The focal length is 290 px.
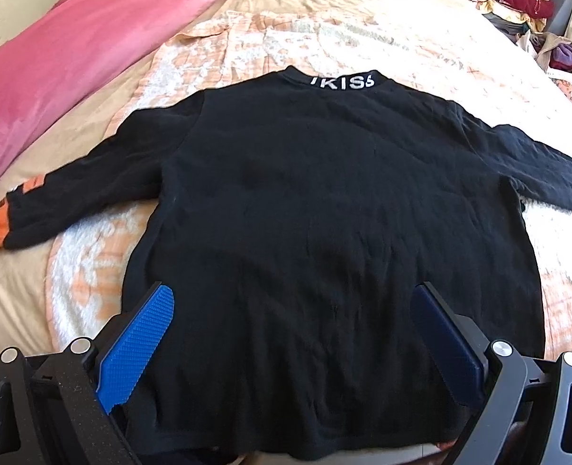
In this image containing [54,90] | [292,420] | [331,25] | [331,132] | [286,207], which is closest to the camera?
[292,420]

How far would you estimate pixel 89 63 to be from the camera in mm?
392

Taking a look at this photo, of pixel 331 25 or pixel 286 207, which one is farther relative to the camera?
pixel 331 25

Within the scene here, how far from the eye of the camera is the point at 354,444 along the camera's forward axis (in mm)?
197

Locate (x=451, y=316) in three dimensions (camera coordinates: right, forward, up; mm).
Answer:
(55, 83, -29)

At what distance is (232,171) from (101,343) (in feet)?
0.804

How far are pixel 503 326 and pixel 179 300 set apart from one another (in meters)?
0.297

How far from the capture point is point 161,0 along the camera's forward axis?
467 millimetres

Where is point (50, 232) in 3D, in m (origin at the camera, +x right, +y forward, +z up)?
(-0.287, 0.272, -0.008)

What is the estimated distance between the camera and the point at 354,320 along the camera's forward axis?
0.226 m

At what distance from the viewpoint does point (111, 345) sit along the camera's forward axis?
0.072 meters

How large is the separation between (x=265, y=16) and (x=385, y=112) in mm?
408

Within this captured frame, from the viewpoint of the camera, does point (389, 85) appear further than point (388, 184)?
Yes

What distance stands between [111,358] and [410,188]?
0.963 ft

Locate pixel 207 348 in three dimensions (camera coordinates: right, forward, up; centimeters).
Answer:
(-6.4, 21.9, -9.5)

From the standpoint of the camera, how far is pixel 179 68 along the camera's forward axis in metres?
0.435

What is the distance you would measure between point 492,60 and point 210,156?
0.664m

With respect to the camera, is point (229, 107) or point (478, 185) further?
point (229, 107)

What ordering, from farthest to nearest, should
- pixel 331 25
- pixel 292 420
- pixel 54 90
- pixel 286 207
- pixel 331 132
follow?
pixel 331 25 > pixel 54 90 > pixel 331 132 > pixel 286 207 > pixel 292 420

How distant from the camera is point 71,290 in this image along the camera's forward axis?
238mm

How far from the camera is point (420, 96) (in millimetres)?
351

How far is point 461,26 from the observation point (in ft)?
1.868

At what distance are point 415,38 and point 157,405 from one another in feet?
2.503
